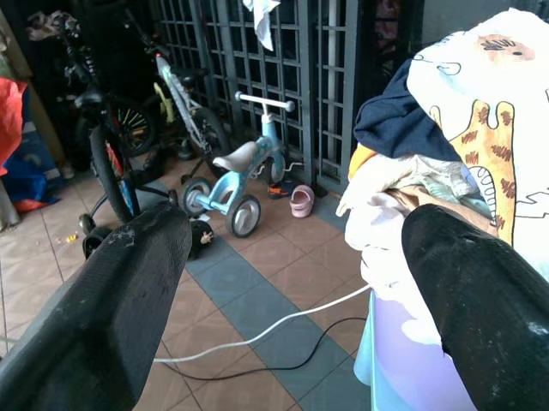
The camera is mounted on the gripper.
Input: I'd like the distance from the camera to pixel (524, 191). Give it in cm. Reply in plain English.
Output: The depth at pixel (524, 191) is 26.4 cm.
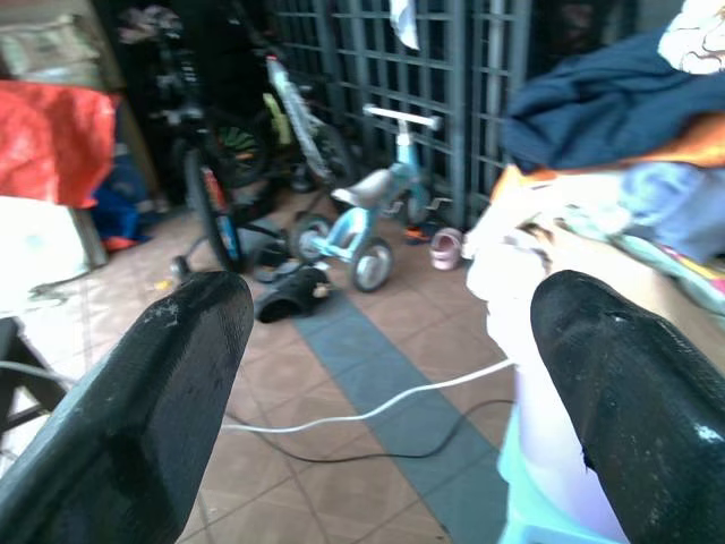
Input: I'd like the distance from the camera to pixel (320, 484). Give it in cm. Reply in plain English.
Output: The depth at pixel (320, 484) is 93.8 cm.
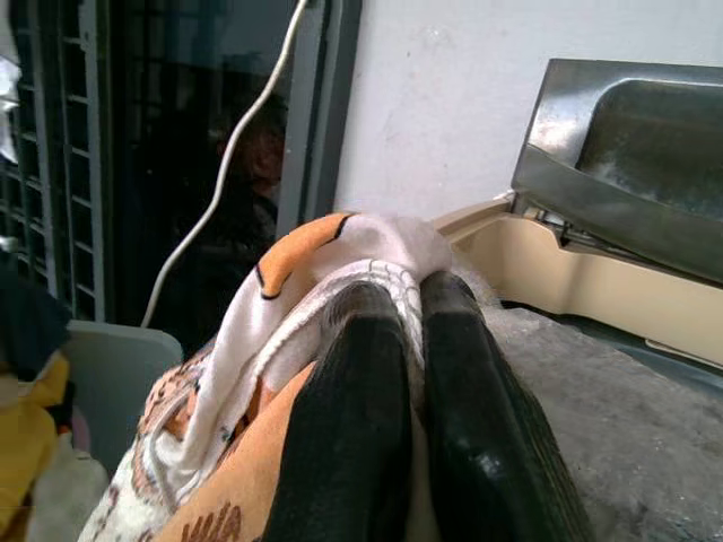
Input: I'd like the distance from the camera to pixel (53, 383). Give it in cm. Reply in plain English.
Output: The depth at pixel (53, 383) is 38.9 cm.
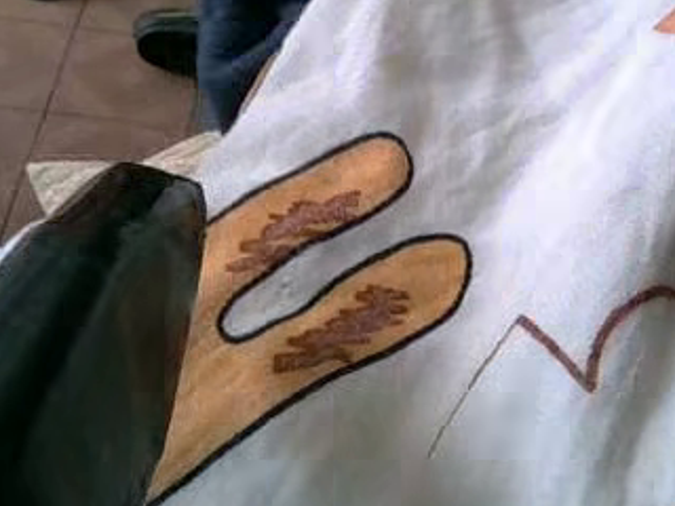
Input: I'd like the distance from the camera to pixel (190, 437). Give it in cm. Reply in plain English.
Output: The depth at pixel (190, 437) is 10.8 cm.
